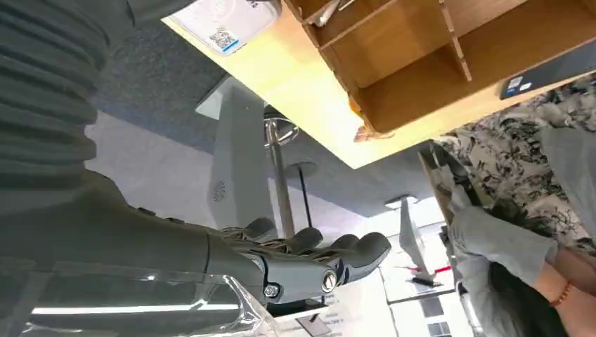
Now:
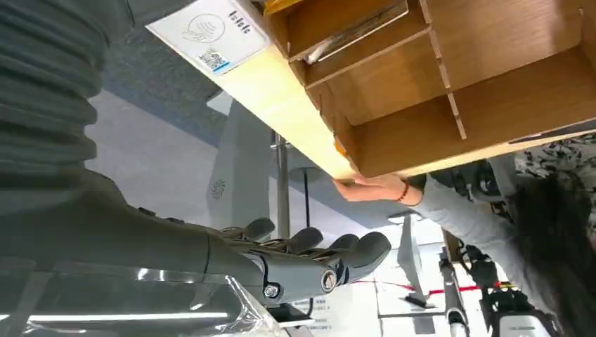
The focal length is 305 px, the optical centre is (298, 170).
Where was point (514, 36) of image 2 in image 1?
out of view
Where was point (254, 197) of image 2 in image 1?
[256, 195]
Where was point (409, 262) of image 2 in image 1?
[412, 245]
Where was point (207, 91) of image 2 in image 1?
[195, 97]
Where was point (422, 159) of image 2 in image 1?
[431, 107]
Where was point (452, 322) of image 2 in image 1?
[462, 294]
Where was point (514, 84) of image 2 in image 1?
[508, 25]
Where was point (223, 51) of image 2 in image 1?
[232, 29]
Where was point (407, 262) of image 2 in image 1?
[410, 245]
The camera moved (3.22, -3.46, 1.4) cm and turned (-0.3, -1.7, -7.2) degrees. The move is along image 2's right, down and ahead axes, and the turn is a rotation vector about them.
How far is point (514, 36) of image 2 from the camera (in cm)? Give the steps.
Same point in image 1: out of view, so can't triangulate
Depth by eye ≈ 23.1 cm
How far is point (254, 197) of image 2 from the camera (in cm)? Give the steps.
Same point in image 1: (256, 195)
Lens distortion: small
Without the rotation = (256, 195) rotated by (0.3, 1.7, 7.2) degrees = (262, 188)
Disparity in y = 188 - 197 = -9 px, too small to triangulate
Depth by eye ≈ 125.4 cm
